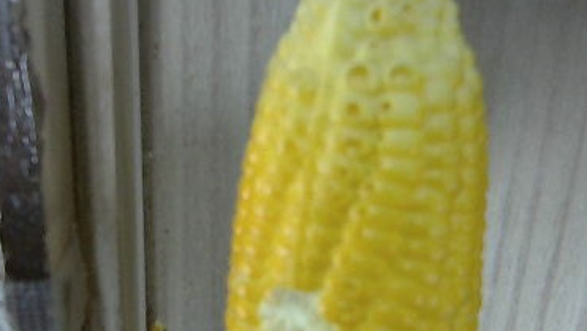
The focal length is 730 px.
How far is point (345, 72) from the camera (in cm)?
11.4
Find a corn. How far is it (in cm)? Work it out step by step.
Pixel: (355, 277)
Opposite edges: (238, 207), (483, 220)
Span in pixels = √((483 - 238)² + (220 - 207)²) = 245 px
Real span ≈ 4.2 cm
Depth = focal length × real span / span in pixels = 730 × 4.2 / 245 = 12.5 cm
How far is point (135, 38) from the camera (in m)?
0.157
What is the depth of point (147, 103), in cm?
16.8
